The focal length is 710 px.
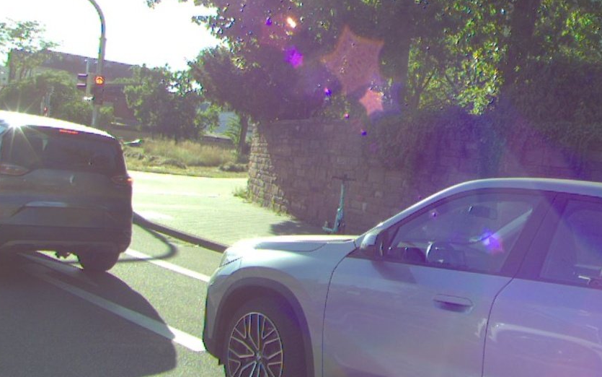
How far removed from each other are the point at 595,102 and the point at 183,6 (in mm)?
14207

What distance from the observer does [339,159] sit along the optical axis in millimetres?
15850

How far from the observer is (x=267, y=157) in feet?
68.4

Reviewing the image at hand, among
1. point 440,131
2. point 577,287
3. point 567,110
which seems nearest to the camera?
point 577,287

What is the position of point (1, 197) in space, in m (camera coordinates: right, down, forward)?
(-2.85, 0.08, 7.35)

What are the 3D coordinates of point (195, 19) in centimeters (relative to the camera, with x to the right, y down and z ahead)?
(-280, -444, 1991)

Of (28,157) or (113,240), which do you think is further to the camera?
(113,240)

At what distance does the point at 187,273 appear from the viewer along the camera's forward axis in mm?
9562

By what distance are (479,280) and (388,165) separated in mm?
10704

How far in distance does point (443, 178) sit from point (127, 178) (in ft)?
21.0

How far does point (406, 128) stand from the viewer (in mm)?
13469

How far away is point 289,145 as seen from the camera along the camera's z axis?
18594 millimetres

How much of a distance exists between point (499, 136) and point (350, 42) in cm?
598

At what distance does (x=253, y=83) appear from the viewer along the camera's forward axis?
70.6ft

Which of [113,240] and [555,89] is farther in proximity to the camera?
[555,89]

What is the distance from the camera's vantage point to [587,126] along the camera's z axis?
411 inches

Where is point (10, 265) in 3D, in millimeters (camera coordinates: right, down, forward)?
(-3268, 838, 8690)

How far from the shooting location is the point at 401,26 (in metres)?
14.3

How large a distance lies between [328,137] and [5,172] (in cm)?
969

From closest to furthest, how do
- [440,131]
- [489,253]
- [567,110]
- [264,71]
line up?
1. [489,253]
2. [567,110]
3. [440,131]
4. [264,71]

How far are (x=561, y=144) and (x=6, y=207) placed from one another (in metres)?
7.73

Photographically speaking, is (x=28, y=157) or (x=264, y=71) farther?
(x=264, y=71)

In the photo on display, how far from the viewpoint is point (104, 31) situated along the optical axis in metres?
21.2
